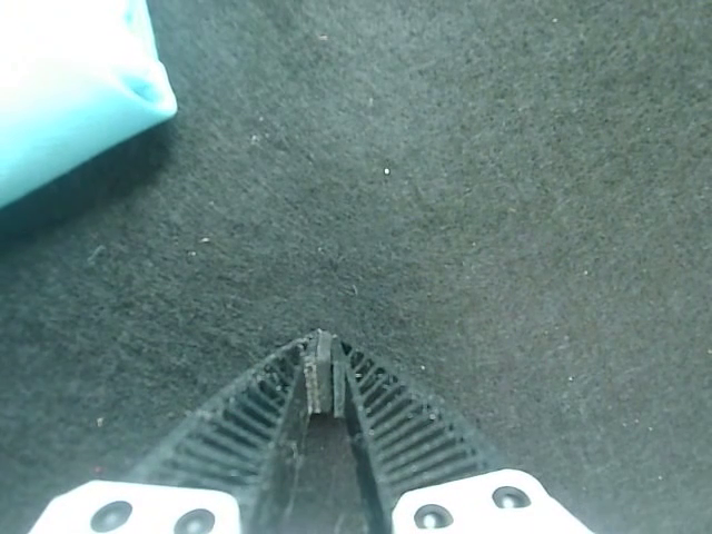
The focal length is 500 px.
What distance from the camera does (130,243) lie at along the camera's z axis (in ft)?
0.42

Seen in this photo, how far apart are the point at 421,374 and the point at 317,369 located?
3.7 centimetres

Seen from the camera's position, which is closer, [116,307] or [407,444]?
[407,444]

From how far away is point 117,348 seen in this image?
0.13 m

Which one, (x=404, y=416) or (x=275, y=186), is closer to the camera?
(x=404, y=416)

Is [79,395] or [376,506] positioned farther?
[79,395]

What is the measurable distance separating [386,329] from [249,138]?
6.3 cm

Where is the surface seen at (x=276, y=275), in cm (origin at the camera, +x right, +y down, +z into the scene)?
(-2.4, 0.2, 13.3)

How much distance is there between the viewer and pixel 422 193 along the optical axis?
0.14 m

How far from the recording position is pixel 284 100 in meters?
0.13

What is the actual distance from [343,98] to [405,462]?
0.309 ft

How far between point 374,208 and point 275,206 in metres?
0.03

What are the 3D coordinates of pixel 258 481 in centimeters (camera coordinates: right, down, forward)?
(-1.8, 3.5, 8.2)

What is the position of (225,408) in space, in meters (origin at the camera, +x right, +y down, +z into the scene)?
(-0.028, 0.027, 0.097)

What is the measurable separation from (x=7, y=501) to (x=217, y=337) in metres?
0.07

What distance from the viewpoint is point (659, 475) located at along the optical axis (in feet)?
0.48

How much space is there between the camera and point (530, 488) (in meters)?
0.08

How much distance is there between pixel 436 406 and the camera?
0.10 m

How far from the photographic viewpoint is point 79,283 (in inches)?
4.98

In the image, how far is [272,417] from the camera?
9.6 centimetres

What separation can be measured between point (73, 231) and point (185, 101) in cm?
4.3
